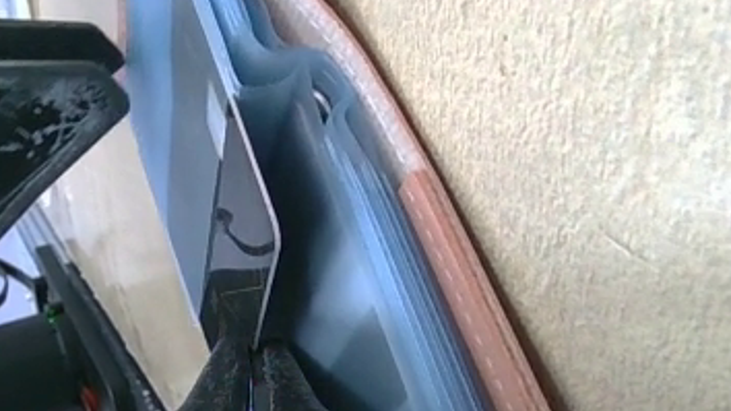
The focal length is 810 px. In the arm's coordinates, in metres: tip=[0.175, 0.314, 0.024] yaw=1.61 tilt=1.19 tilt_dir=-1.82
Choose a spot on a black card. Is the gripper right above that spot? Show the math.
Black card: pixel (215, 205)
Going straight down, the gripper lands at: (328, 333)
Error right in the picture: about -0.018 m
Error up in the picture: about 0.023 m
Picture right, in the arm's axes = (cos(yaw), sin(yaw)) = (cos(1.61), sin(1.61)) = (-0.039, 0.999)
Picture up, in the arm's axes = (-sin(yaw), cos(yaw)) = (-0.999, -0.039)
Move = error right * picture right + error up * picture up = -0.018 * (-0.039, 0.999) + 0.023 * (-0.999, -0.039) = (-0.022, -0.019) m
Target = tip + move = (0.175, 0.314) + (-0.022, -0.019) = (0.153, 0.295) m
Distance to move = sqrt((-0.022)^2 + (-0.019)^2) = 0.029 m
Lined up (within 0.02 m)? 0.029 >= 0.02, so no
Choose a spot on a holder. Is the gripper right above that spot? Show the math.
Holder: pixel (411, 238)
Going straight down, the gripper lands at: (328, 333)
Error right in the picture: about 0.030 m
Error up in the picture: about 0.042 m
Picture right, in the arm's axes = (cos(yaw), sin(yaw)) = (cos(1.61), sin(1.61)) = (-0.039, 0.999)
Picture up, in the arm's axes = (-sin(yaw), cos(yaw)) = (-0.999, -0.039)
Move = error right * picture right + error up * picture up = 0.030 * (-0.039, 0.999) + 0.042 * (-0.999, -0.039) = (-0.043, 0.028) m
Target = tip + move = (0.175, 0.314) + (-0.043, 0.028) = (0.132, 0.342) m
Distance to move = sqrt((-0.043)^2 + 0.028^2) = 0.051 m
Lined up (within 0.02 m)? 0.051 >= 0.02, so no
